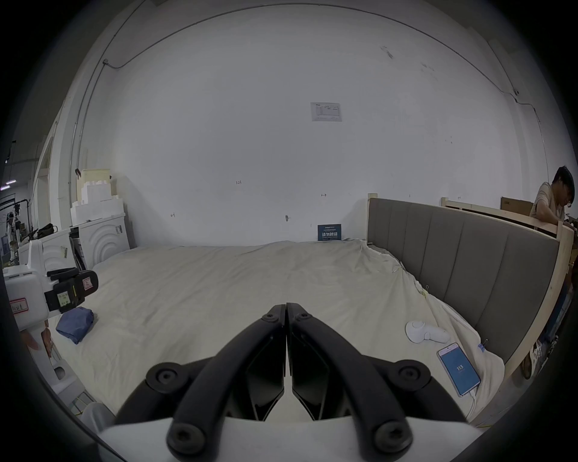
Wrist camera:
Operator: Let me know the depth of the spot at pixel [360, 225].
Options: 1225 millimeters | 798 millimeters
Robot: 1225 millimeters
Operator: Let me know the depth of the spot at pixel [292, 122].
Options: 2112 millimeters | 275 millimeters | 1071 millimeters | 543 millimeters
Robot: 1071 millimeters
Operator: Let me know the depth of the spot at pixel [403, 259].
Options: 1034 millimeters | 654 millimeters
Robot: 654 millimeters
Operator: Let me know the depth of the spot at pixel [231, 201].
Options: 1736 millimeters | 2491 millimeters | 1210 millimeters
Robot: 1210 millimeters
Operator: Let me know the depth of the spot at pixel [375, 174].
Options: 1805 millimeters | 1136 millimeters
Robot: 1136 millimeters
